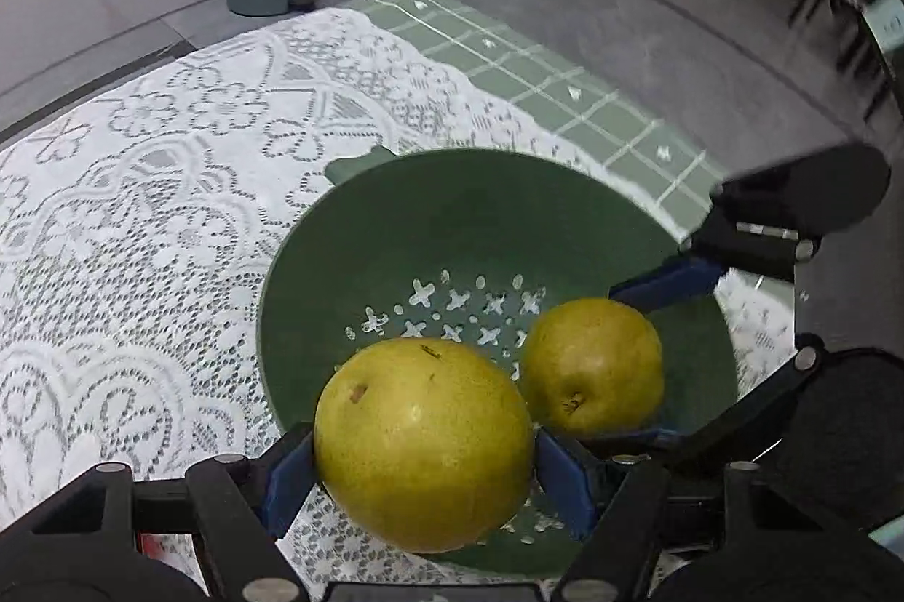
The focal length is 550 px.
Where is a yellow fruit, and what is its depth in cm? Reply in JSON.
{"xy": [423, 438], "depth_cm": 12.1}
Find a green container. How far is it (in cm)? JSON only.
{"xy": [456, 242], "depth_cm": 28.4}
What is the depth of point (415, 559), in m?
0.222
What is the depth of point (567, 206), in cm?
26.5
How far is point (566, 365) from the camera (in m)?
0.196
